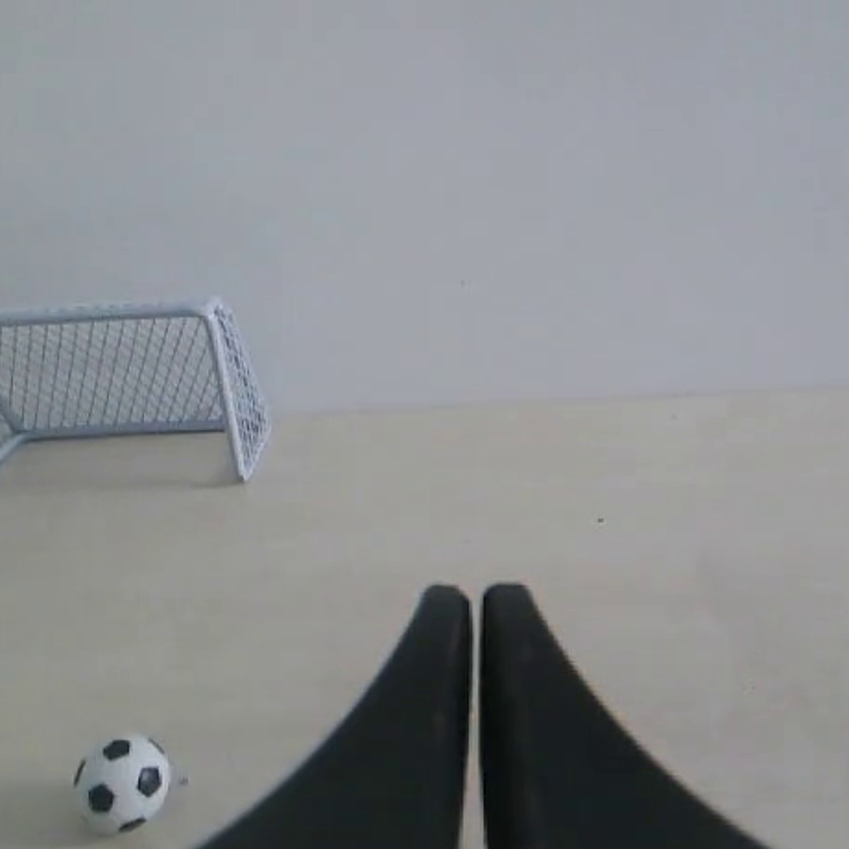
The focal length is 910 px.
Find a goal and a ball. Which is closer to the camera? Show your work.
Goal: at (85, 379), depth ≈ 66.8 cm
Ball: at (126, 785), depth ≈ 34.7 cm
Compare the depths: 34.7 < 66.8
Closer to the camera: ball
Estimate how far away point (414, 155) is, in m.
0.612
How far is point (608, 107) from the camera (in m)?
0.597
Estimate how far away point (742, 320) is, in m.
0.664
